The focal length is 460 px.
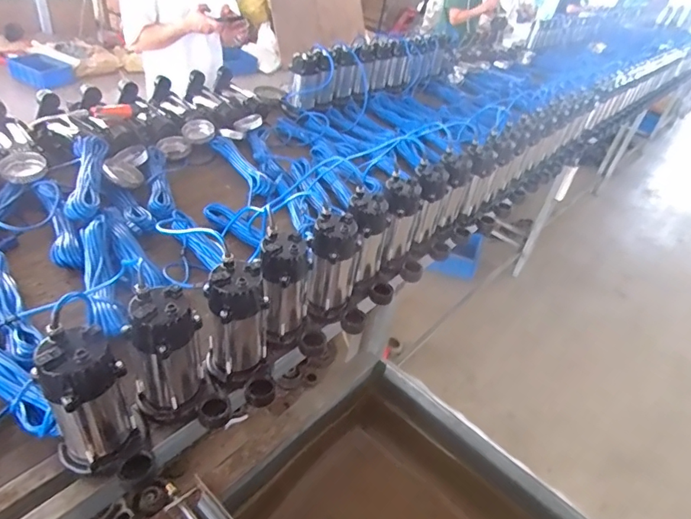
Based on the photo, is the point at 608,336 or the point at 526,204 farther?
the point at 526,204

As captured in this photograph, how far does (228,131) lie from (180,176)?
226 millimetres

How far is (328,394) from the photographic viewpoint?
887 mm

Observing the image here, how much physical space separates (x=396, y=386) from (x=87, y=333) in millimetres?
587

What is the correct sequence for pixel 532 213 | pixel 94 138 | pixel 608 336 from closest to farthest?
pixel 94 138
pixel 608 336
pixel 532 213

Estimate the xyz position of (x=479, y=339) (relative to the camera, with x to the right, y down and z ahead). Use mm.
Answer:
(574, 341, 1987)

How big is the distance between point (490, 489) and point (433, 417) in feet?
0.523

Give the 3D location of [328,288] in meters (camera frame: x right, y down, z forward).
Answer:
(-0.036, 0.062, 0.983)

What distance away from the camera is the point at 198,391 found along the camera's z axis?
2.601ft

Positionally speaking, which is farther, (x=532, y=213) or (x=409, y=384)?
(x=532, y=213)

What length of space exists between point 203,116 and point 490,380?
4.952 ft

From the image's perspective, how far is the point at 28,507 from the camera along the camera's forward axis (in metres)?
0.666

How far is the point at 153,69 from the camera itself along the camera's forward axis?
1.649 meters

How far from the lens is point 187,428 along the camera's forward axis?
790 mm

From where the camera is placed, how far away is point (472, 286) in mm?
2120

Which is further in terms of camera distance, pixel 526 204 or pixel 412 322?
pixel 526 204

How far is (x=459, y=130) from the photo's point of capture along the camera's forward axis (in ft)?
5.013

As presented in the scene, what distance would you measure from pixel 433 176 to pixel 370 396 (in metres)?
0.552

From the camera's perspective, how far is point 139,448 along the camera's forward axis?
724 millimetres

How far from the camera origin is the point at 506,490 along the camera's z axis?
84.5 cm

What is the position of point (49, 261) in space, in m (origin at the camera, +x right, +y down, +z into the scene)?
(-0.647, 0.005, 1.013)

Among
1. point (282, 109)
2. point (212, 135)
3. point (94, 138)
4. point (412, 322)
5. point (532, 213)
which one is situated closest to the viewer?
point (94, 138)

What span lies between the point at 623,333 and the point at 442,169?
1781 mm
